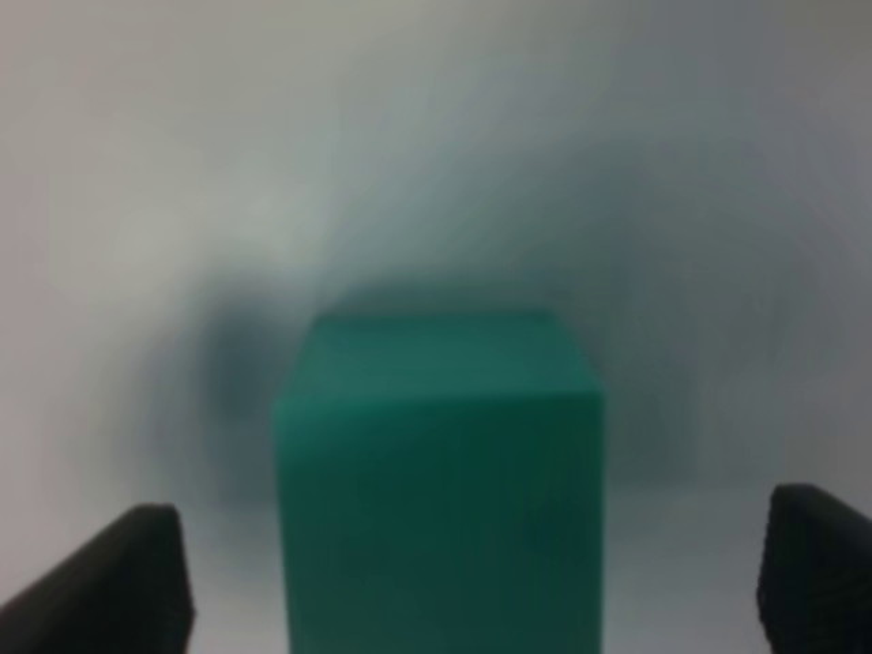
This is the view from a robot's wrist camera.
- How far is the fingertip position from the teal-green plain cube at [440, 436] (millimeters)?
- about 24 millimeters
